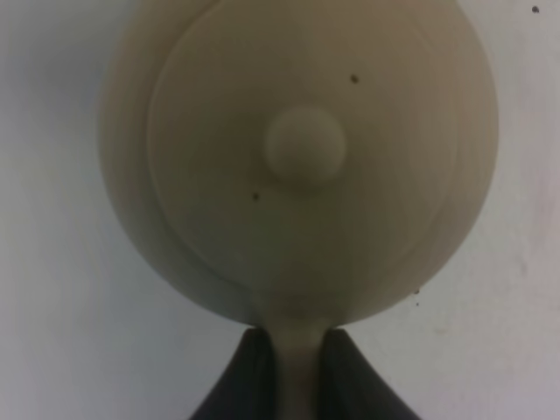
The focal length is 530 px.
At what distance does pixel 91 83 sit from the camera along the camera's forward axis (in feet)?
0.591

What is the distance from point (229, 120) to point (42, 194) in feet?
0.277

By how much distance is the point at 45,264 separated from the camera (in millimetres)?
193

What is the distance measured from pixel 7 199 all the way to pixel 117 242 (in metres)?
0.041

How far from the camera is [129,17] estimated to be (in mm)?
173

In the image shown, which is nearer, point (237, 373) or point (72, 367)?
point (237, 373)

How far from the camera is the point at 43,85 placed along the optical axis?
18.0 centimetres

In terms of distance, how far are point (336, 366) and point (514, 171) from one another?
0.119m

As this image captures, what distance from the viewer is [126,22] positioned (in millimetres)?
173

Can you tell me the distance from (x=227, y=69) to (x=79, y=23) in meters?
0.066

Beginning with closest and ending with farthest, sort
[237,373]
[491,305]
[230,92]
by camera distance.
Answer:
[237,373] → [230,92] → [491,305]

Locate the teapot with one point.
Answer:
[304, 145]

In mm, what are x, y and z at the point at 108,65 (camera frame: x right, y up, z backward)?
(-58, 49, -176)

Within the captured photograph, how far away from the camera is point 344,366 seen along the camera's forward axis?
99mm

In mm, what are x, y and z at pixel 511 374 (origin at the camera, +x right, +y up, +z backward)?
(85, -60, -201)

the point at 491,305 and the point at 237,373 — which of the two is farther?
the point at 491,305

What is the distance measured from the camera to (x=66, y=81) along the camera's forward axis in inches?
7.09

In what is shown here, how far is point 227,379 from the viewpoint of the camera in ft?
0.314
